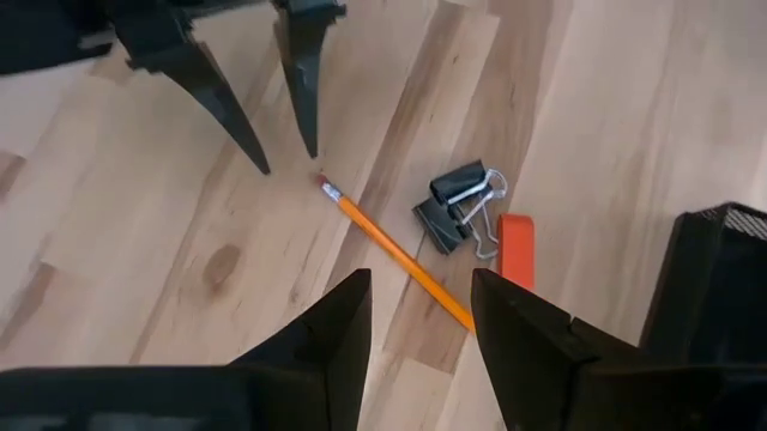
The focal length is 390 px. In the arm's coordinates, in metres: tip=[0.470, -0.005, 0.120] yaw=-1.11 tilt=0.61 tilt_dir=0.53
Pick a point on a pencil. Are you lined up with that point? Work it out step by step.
Pencil: pixel (355, 214)
Spot straight below the gripper: (421, 302)
Gap right in the image ≈ -0.039 m
Gap up in the image ≈ 0.053 m
Image right, in the arm's axes = (cos(yaw), sin(yaw)) = (cos(-1.11), sin(-1.11)) = (0.445, -0.896)
Image up, in the arm's axes = (-sin(yaw), cos(yaw)) = (0.896, 0.445)
Move = gap right × image right + gap up × image up = -0.039 × (0.445, -0.896) + 0.053 × (0.896, 0.445) = (0.030, 0.059) m
Goal = tip + move = (0.470, -0.005) + (0.030, 0.059) = (0.500, 0.054) m
Length of the move = √(0.030² + 0.059²) = 0.066 m
Lined up (within 0.02 m)? 0.066 ≥ 0.02, so no
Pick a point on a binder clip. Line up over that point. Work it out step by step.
Binder clip: pixel (464, 187)
Spot straight below the gripper: (421, 302)
Gap right in the image ≈ 0.026 m
Gap up in the image ≈ 0.065 m
Image right, in the arm's axes = (cos(yaw), sin(yaw)) = (cos(-1.11), sin(-1.11)) = (0.445, -0.896)
Image up, in the arm's axes = (-sin(yaw), cos(yaw)) = (0.896, 0.445)
Move = gap right × image right + gap up × image up = 0.026 × (0.445, -0.896) + 0.065 × (0.896, 0.445) = (0.070, 0.006) m
Goal = tip + move = (0.470, -0.005) + (0.070, 0.006) = (0.540, 0.001) m
Length of the move = √(0.070² + 0.006²) = 0.070 m
Lined up to begin with (within 0.02 m)? 0.070 ≥ 0.02, so no
